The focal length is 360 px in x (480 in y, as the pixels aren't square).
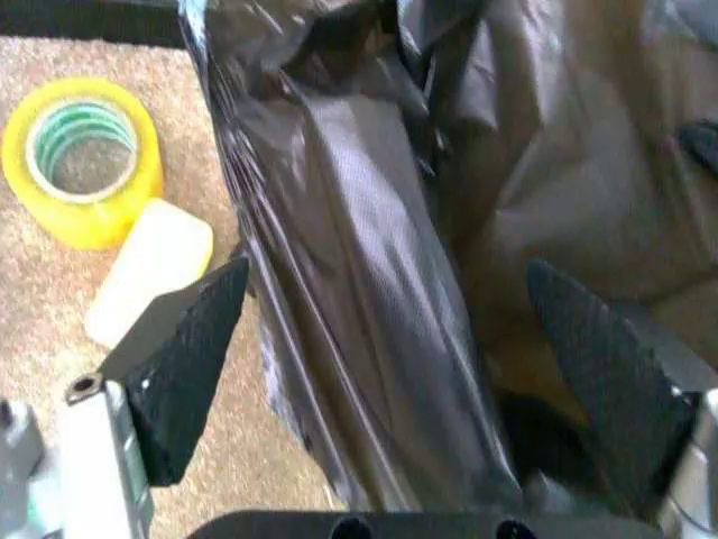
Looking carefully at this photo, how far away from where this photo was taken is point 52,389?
0.310 metres

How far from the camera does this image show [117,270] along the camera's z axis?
0.329 meters

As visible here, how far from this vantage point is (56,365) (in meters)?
0.317

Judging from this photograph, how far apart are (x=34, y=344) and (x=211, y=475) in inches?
7.07

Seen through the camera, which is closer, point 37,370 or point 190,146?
point 37,370

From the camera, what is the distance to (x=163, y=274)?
34.1cm

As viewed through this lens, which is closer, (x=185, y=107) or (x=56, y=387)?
(x=56, y=387)

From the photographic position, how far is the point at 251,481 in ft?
1.091

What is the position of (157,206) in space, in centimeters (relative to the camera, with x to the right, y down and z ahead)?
(-19.8, -4.9, 35.7)

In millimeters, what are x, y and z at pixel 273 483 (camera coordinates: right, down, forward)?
(-78, 147, 338)

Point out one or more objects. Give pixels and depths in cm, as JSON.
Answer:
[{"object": "pale soft-cornered block", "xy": [152, 271], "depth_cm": 33.8}, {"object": "yellow tape roll", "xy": [80, 157], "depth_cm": 37.2}]

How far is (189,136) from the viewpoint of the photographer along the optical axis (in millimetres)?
417

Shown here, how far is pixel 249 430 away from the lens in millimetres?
345

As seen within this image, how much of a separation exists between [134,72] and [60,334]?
231 millimetres

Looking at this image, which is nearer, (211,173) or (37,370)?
(37,370)

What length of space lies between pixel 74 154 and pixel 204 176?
12.6 cm

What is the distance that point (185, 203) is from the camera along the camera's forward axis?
0.396m

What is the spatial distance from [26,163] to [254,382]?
0.249 m
